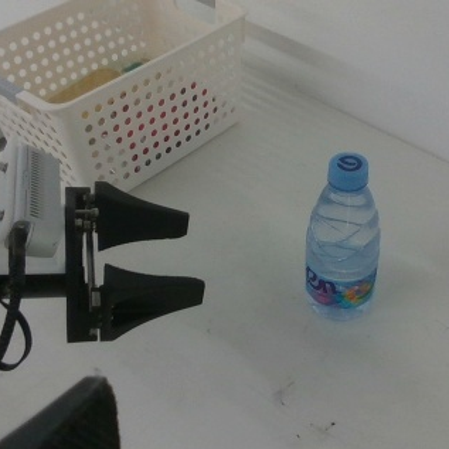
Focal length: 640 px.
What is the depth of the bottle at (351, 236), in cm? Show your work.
Real size ≈ 5.8 cm
Opposite edges: (308, 236), (378, 236)
Size in the image = 378 - 308 = 70 px
Depth = focal length * real size / size in the image = 640 * 5.8 / 70 = 53.0 cm
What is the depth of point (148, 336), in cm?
58.6
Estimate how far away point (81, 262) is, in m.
0.407
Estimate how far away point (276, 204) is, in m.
0.705
